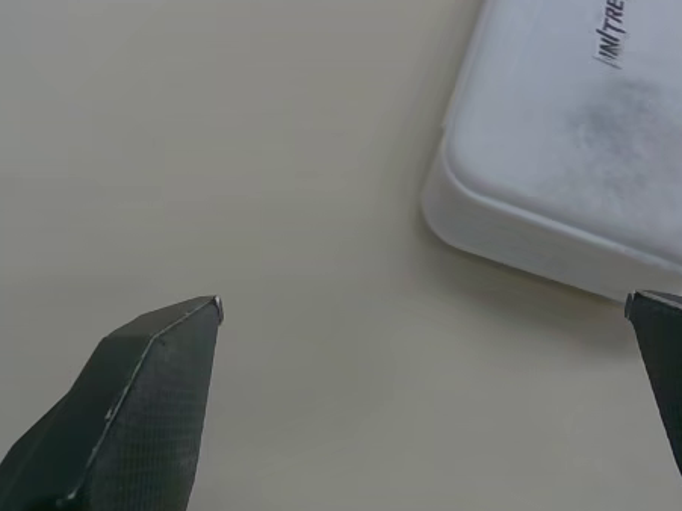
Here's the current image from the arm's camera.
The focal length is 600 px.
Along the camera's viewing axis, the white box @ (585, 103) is 0.161 m out.
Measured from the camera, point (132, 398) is 0.065 m away.
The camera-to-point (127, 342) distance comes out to 0.073 m.
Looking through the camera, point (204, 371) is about 0.092 m away.
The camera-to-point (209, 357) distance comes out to 0.094 m.
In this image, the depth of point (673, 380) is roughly 0.084 m.
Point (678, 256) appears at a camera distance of 0.142 m.
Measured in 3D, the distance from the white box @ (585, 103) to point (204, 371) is 0.126 m.
